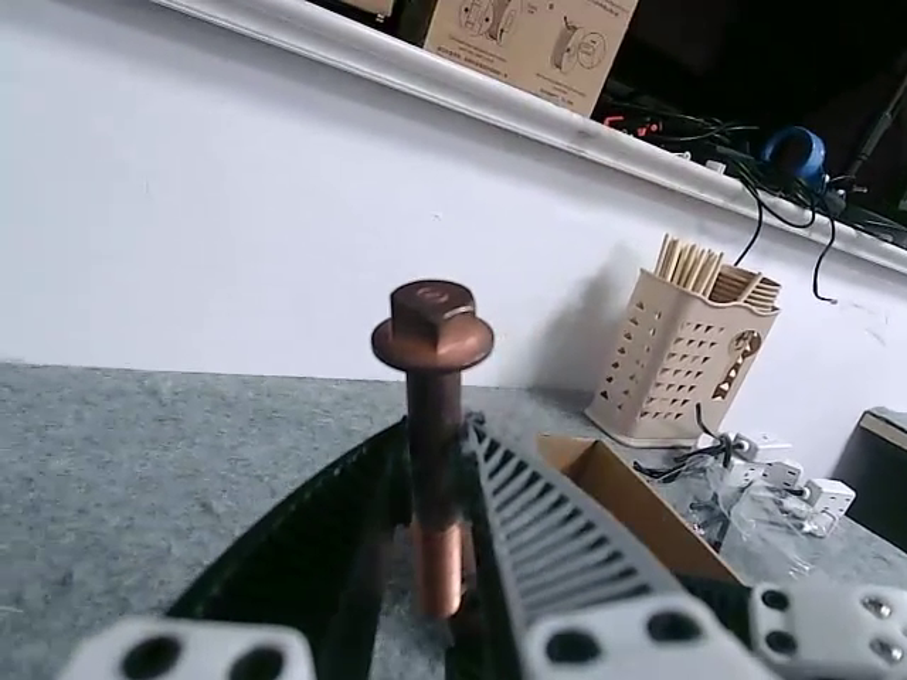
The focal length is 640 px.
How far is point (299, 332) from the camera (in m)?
0.51
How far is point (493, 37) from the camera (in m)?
0.52
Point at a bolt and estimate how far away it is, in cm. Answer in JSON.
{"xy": [432, 339], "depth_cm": 10.6}
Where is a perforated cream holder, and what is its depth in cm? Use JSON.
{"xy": [685, 350], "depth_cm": 59.9}
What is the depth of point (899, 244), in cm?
85.8
